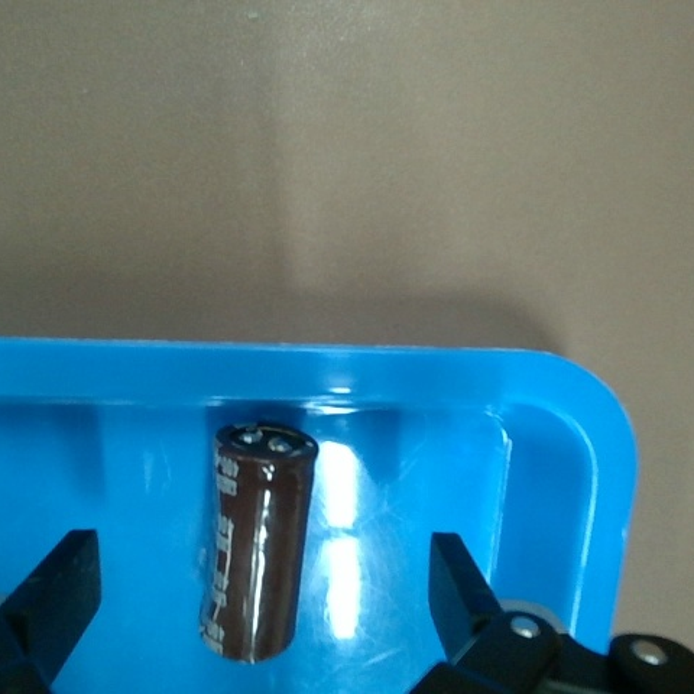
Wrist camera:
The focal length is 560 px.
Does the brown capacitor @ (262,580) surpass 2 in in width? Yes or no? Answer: No.
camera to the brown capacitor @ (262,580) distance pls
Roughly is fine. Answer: About 6 in.
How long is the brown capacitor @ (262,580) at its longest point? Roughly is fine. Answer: About 3 in.
